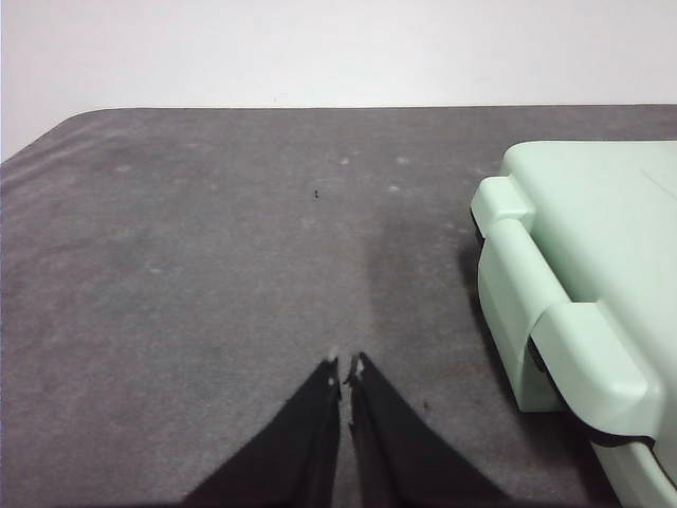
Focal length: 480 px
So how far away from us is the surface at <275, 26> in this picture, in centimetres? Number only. 63.0
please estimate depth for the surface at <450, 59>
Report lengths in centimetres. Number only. 66.0
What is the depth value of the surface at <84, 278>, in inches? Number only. 13.7
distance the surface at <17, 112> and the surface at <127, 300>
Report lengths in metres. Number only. 0.522
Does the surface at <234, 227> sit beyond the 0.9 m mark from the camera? No
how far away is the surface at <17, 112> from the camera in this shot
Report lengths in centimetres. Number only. 67.6
